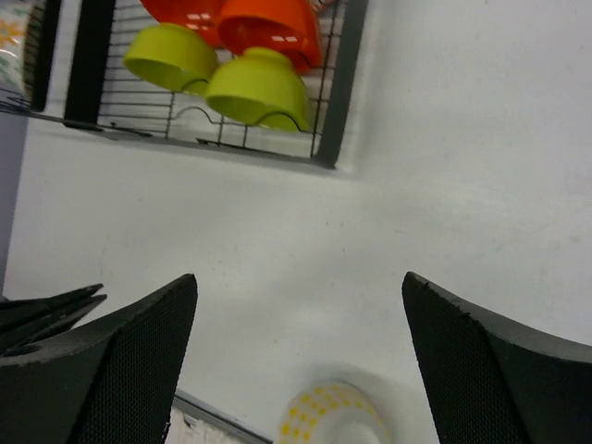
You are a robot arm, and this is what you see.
Planning a pinch grasp on the lime green bowl near 257,90: how wide is it?
[A] 2.9 centimetres
[B] 5.2 centimetres
[C] 16.1 centimetres
[D] 9.2 centimetres
Answer: D
Roughly how far is the orange bowl near 292,36 from the lime green bowl near 257,90 in the actual scene?
[A] 8.0 centimetres
[B] 2.0 centimetres
[C] 4.0 centimetres
[D] 1.0 centimetres
Answer: A
The orange bowl near 292,36 is how far from the camera?
[A] 19.2 centimetres
[B] 35.7 centimetres
Answer: B
